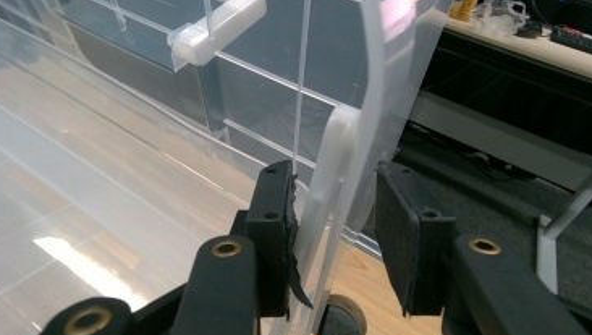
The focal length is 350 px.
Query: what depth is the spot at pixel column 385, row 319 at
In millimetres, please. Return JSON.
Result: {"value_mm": 308}
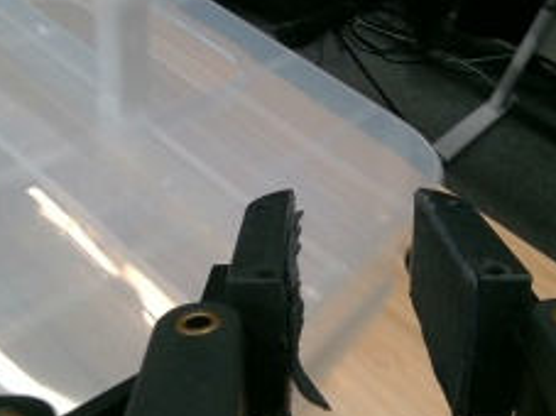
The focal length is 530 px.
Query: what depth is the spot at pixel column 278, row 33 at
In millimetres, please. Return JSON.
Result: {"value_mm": 1727}
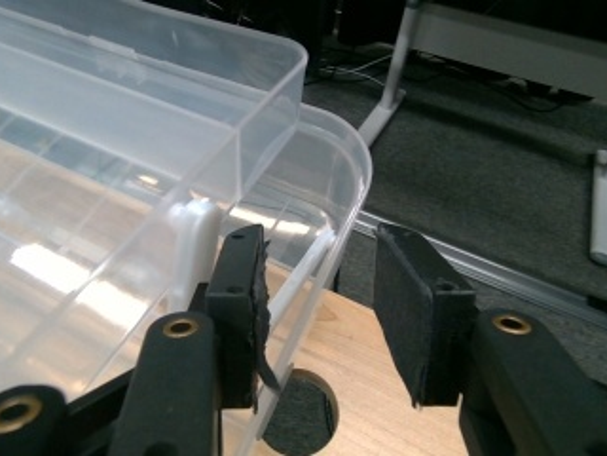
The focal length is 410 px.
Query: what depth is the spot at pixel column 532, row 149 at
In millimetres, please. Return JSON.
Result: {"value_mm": 1473}
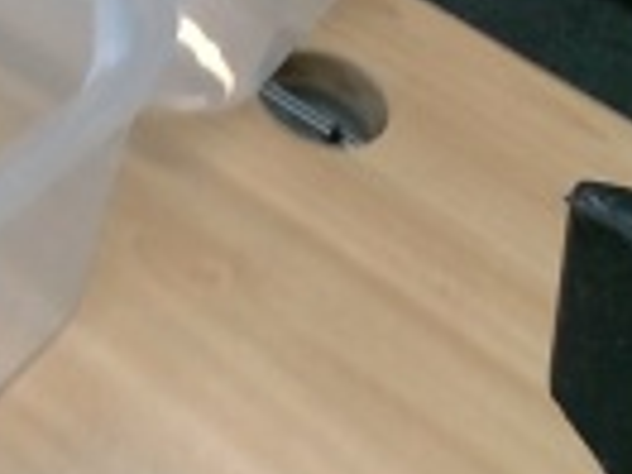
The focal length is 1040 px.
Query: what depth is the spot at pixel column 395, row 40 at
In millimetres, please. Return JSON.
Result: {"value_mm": 412}
